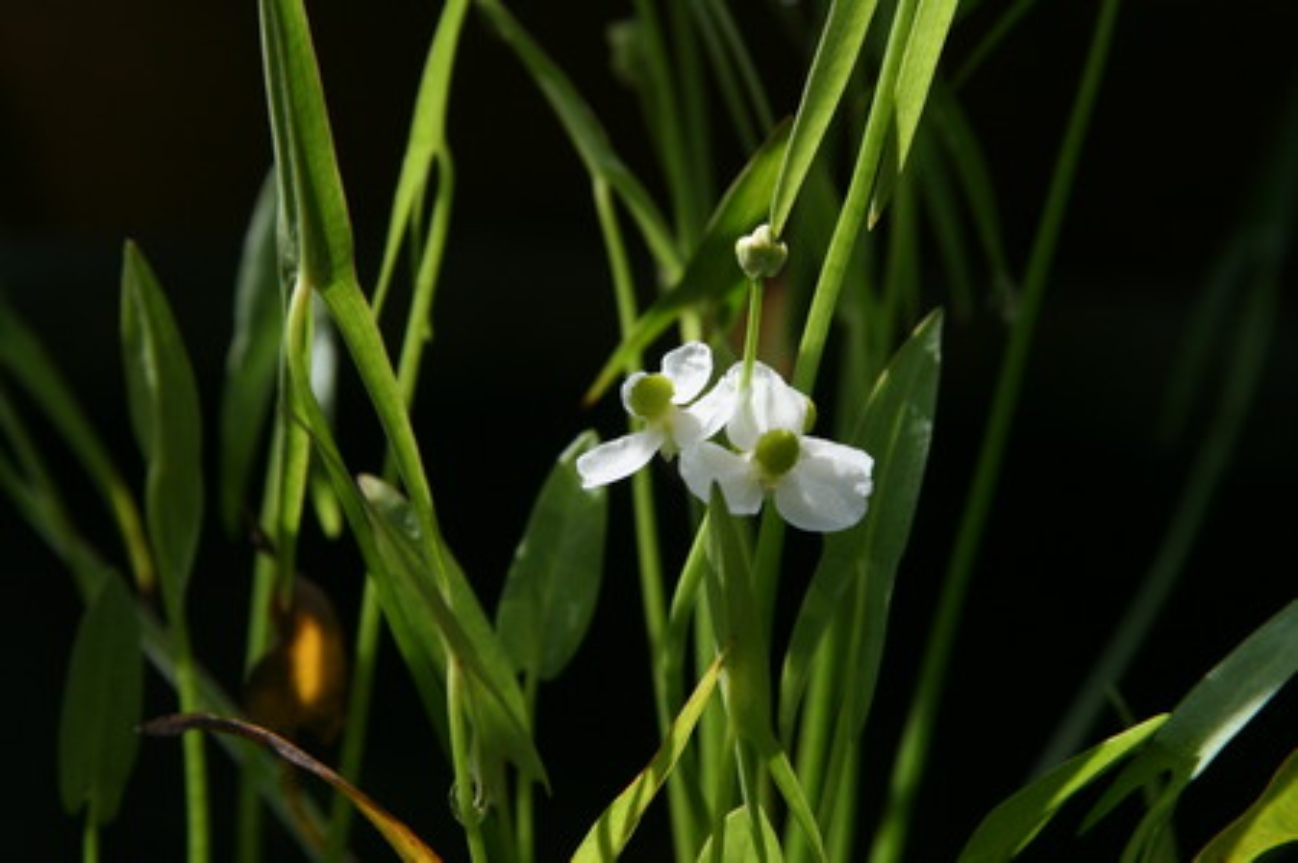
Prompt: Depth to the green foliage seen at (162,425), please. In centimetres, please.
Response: around 40.8 centimetres

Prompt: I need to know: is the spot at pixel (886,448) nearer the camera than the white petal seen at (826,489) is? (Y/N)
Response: N

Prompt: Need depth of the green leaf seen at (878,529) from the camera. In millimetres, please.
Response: around 371 millimetres

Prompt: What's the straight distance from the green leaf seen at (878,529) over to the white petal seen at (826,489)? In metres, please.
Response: around 0.052 metres

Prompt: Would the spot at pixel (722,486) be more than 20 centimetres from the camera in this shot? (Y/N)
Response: Y

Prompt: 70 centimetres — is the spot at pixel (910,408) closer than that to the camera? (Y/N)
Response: Y

